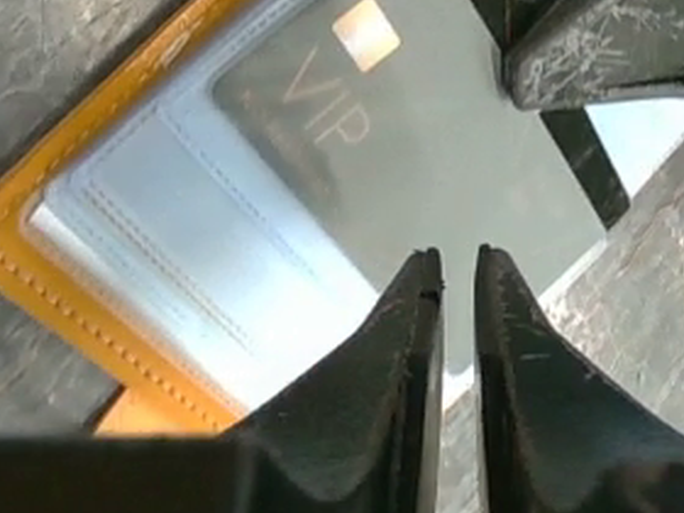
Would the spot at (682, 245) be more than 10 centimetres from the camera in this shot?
Yes
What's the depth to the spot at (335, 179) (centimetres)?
Approx. 16.6 centimetres
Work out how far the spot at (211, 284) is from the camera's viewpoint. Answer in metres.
Approx. 0.166 metres
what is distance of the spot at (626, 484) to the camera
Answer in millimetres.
Approx. 33 millimetres
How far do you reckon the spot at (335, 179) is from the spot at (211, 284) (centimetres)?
Approx. 2.7 centimetres
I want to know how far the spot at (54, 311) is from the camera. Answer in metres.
Approx. 0.160 metres
